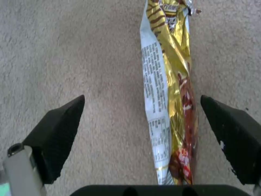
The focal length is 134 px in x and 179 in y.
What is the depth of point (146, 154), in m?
0.165
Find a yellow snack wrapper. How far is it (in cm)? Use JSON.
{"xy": [169, 90], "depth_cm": 13.6}
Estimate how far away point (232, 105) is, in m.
0.147
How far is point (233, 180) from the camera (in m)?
0.144
